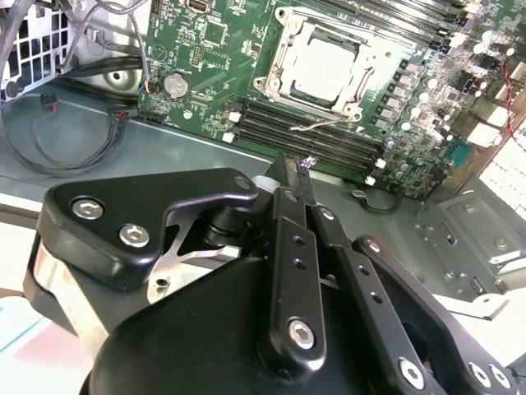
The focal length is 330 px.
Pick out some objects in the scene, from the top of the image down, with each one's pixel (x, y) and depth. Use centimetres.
1. black RAM slot: [370, 17], 25.0 cm
2. black cable: [115, 60], 27.9 cm
3. black cable: [75, 73], 28.3 cm
4. green motherboard: [387, 95], 28.5 cm
5. black cable: [118, 98], 29.9 cm
6. black RAM slot: [293, 119], 29.5 cm
7. black RAM slot: [314, 135], 30.4 cm
8. black RAM slot: [253, 135], 30.3 cm
9. black cable: [115, 136], 24.3 cm
10. black RAM slot: [332, 151], 31.4 cm
11. black cable: [362, 201], 31.4 cm

